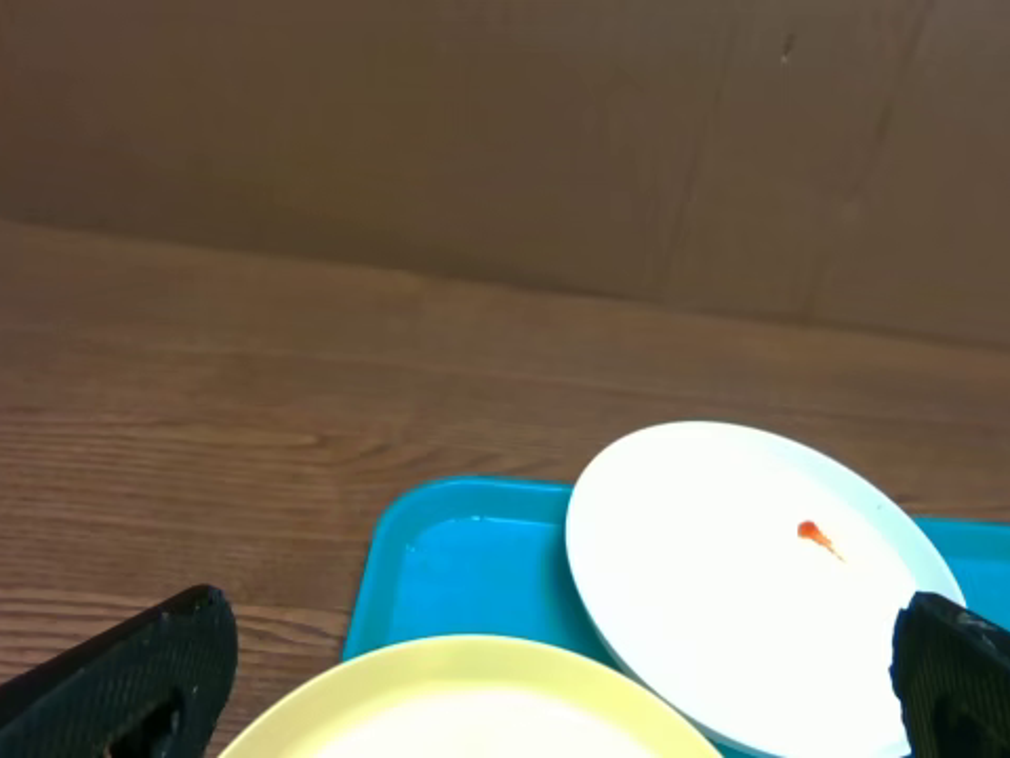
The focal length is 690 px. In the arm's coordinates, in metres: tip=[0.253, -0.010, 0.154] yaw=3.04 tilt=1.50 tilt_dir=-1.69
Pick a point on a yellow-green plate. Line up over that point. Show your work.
Yellow-green plate: pixel (468, 706)
Spot straight below the gripper: below the picture
Error right in the picture ≈ -0.008 m
Error up in the picture ≈ 0.082 m
Picture right, in the arm's axes = (cos(yaw), sin(yaw)) = (cos(3.04), sin(3.04)) = (-0.995, 0.101)
Picture up, in the arm's axes = (-sin(yaw), cos(yaw)) = (-0.101, -0.995)
Move = error right · picture right + error up · picture up = -0.008 · (-0.995, 0.101) + 0.082 · (-0.101, -0.995) = (0.000, -0.082) m
Target = tip + move = (0.253, -0.010) + (0.000, -0.082) = (0.253, -0.092) m
Length of the move = √(0.000² + (-0.082)²) = 0.082 m
Lined up to begin with (within 0.02 m)? 0.082 ≥ 0.02, so no
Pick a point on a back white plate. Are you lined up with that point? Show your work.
Back white plate: pixel (752, 559)
Spot straight below the gripper: below the picture
Error right in the picture ≈ 0.125 m
Error up in the picture ≈ 0.188 m
Picture right, in the arm's axes = (cos(yaw), sin(yaw)) = (cos(3.04), sin(3.04)) = (-0.995, 0.101)
Picture up, in the arm's axes = (-sin(yaw), cos(yaw)) = (-0.101, -0.995)
Move = error right · picture right + error up · picture up = 0.125 · (-0.995, 0.101) + 0.188 · (-0.101, -0.995) = (-0.143, -0.174) m
Target = tip + move = (0.253, -0.010) + (-0.143, -0.174) = (0.110, -0.184) m
Length of the move = √((-0.143)² + (-0.174)²) = 0.225 m
Lined up (within 0.02 m)? 0.225 ≥ 0.02, so no
